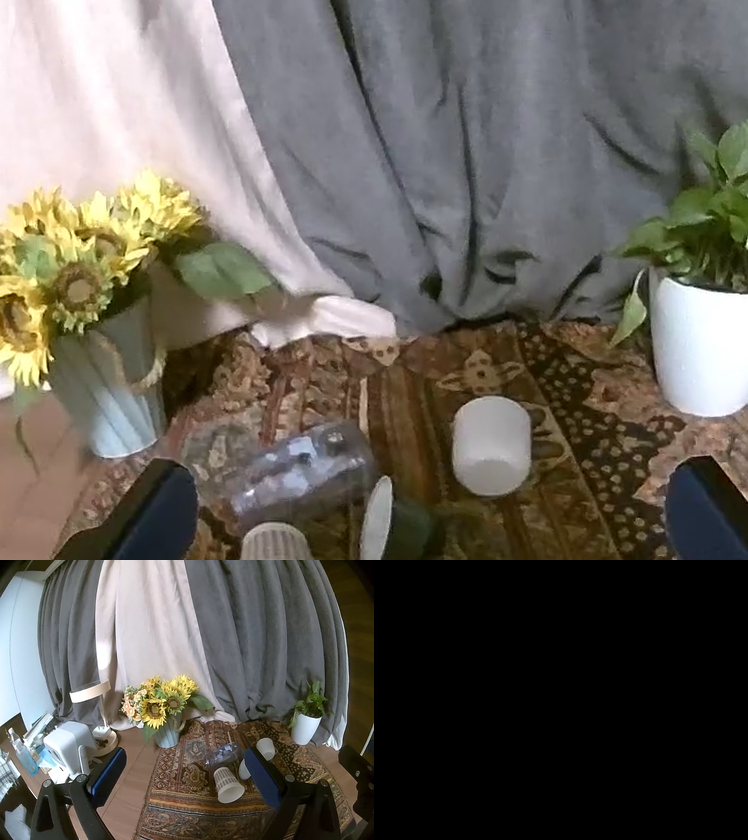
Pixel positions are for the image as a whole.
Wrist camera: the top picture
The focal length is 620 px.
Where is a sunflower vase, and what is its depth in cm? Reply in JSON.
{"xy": [70, 304], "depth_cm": 44.4}
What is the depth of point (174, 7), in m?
0.56
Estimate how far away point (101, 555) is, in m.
0.08
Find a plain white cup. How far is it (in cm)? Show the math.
Pixel: (491, 445)
Opposite edges: (492, 394), (492, 497)
Apparent span = 497 − 394 = 103 px
Real span ≈ 8.8 cm
Distance = focal length × real span / apparent span = 620 × 8.8 / 103 = 53.0 cm
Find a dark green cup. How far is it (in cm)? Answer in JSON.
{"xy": [399, 524], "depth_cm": 41.8}
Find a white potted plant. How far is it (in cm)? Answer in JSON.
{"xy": [717, 304], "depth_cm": 49.9}
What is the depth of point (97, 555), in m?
0.08
